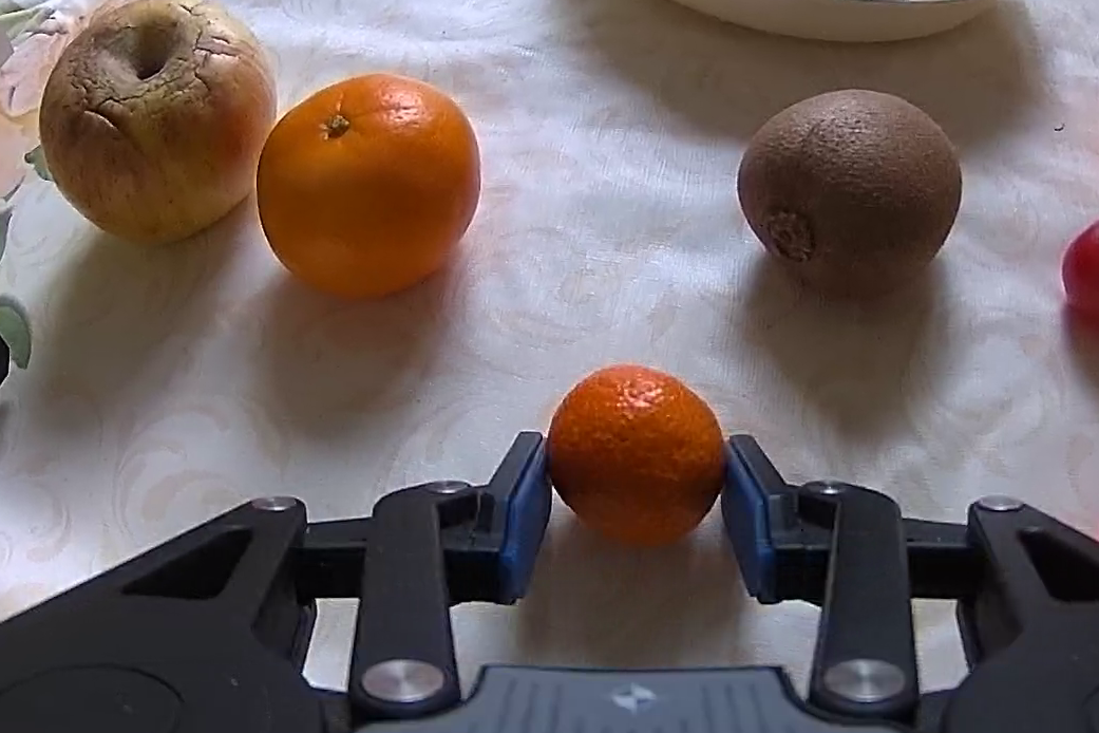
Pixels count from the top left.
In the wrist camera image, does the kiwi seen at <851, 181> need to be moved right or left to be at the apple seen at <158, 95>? left
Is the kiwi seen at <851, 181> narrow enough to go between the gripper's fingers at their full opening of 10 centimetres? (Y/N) Y
